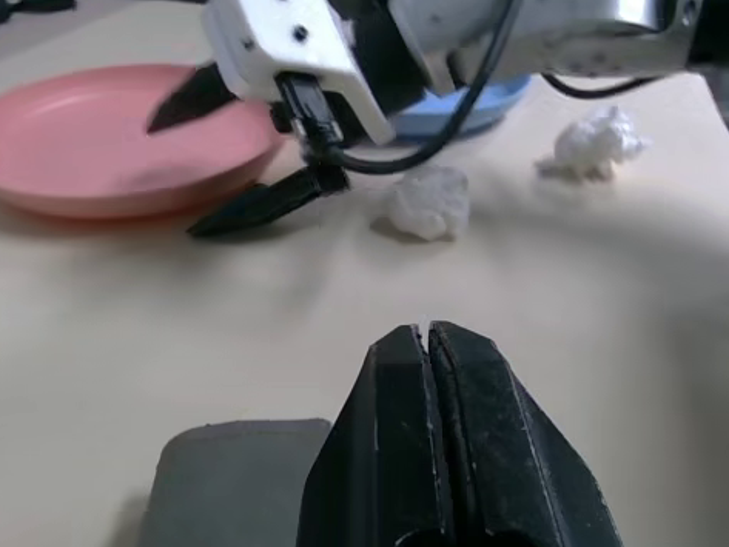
Euclidean the surface at <433, 367>–the surface at <389, 216>:
0.249 metres
camera range gap the surface at <262, 349> over the surface at <244, 466>:
0.080 metres
the surface at <678, 219> to the surface at <262, 349> dist:
0.242 metres
the surface at <678, 219> distance from lens:
0.336 metres
